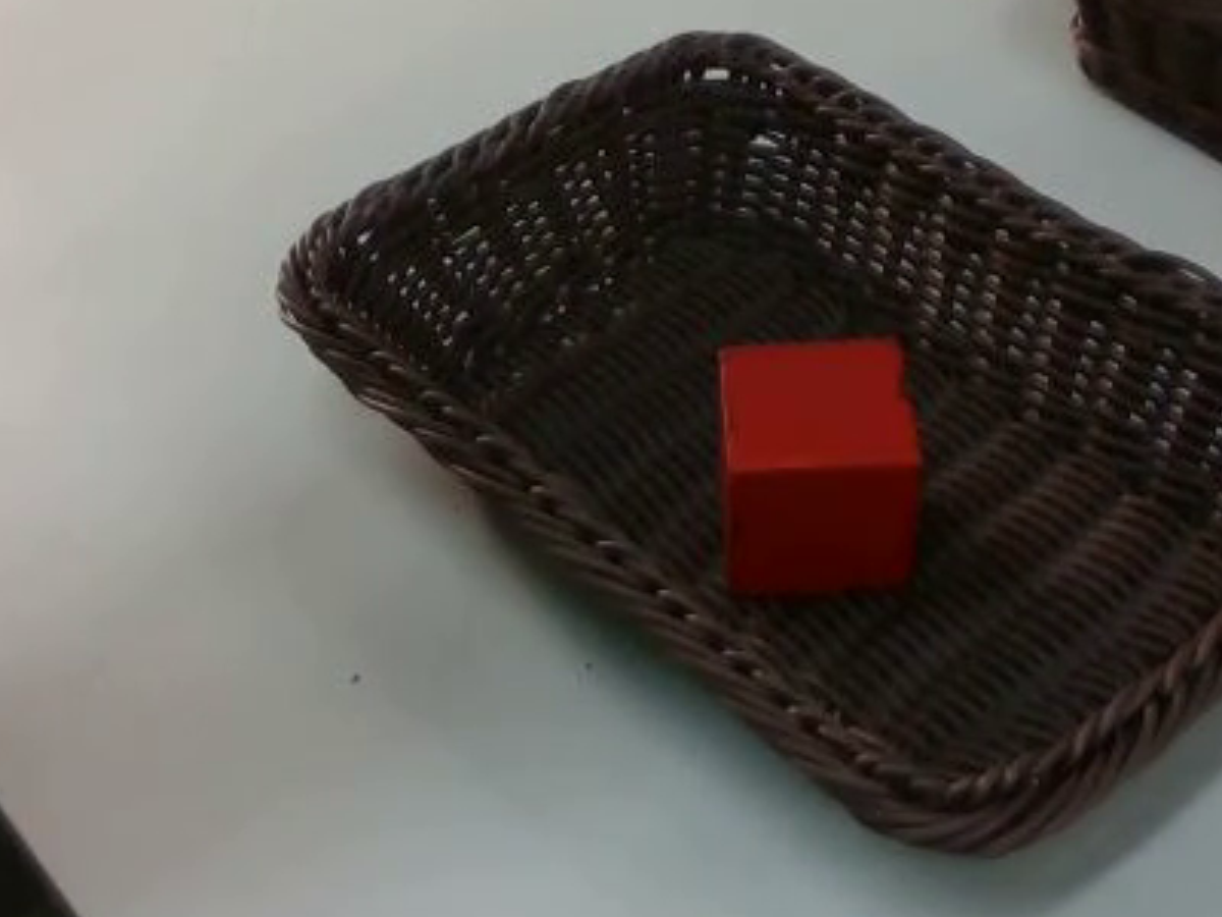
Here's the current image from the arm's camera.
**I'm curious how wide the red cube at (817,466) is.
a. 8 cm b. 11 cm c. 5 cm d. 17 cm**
c. 5 cm

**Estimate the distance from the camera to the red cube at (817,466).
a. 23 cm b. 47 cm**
b. 47 cm

